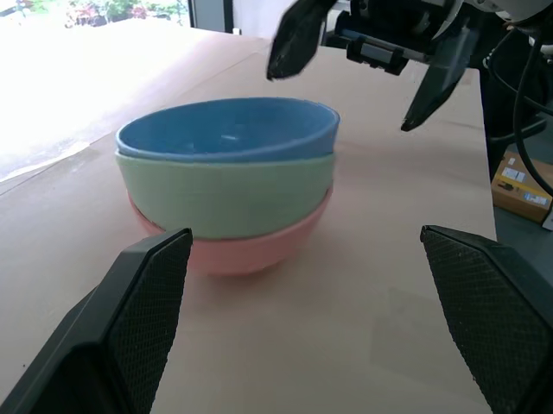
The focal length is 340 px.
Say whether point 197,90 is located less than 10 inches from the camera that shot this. nope
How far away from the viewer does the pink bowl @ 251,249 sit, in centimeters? roughly 17.1 centimeters
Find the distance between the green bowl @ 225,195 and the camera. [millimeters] roughly 151 millimeters
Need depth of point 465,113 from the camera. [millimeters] roughly 417 millimeters
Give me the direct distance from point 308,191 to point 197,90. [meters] roughly 0.344 meters
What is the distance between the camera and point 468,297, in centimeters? roughly 7.7 centimeters
